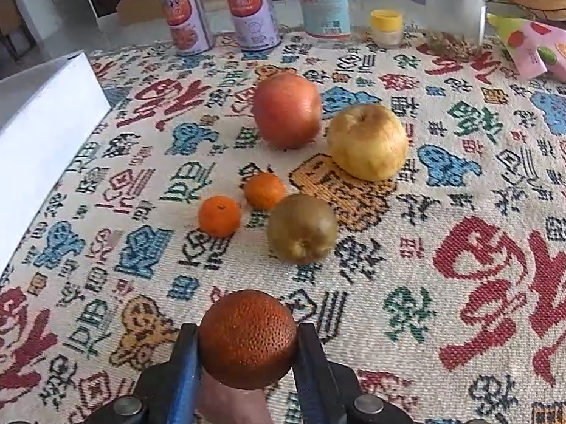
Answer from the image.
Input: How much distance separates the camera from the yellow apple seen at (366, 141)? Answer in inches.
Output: ~10.4 in.
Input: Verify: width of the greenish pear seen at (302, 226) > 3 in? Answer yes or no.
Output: No.
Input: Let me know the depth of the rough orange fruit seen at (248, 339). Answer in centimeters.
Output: ~10.8 cm.
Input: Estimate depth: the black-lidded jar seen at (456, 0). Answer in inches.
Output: ~13.6 in.
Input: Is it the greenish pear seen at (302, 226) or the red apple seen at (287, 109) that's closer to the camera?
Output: The greenish pear.
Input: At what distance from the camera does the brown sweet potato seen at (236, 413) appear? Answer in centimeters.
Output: ~18.2 cm.
